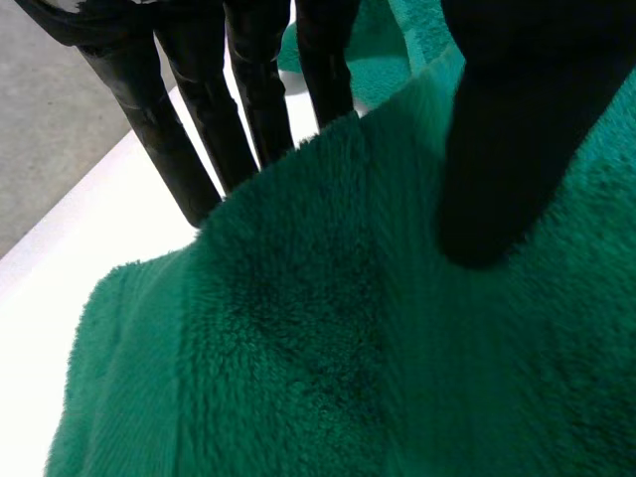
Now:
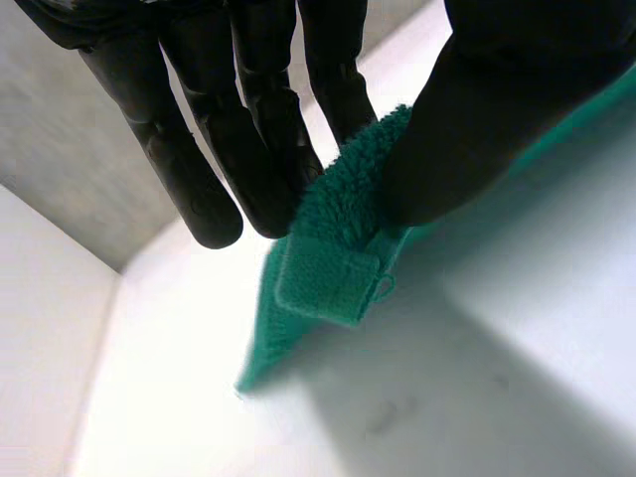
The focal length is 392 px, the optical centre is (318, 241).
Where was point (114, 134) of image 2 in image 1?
out of view
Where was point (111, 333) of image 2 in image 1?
out of view
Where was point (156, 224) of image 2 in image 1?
out of view
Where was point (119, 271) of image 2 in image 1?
out of view
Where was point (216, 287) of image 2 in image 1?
out of view
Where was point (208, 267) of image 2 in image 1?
out of view
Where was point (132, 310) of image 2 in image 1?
out of view
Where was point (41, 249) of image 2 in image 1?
out of view
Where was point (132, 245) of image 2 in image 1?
out of view
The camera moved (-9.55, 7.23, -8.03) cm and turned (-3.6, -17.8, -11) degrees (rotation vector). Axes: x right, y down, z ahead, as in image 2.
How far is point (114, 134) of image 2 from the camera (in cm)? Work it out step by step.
In image 1: out of view, so can't triangulate
Depth ≈ 60.2 cm
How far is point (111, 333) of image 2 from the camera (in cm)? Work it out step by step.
In image 1: out of view, so can't triangulate
Depth ≈ 45.9 cm
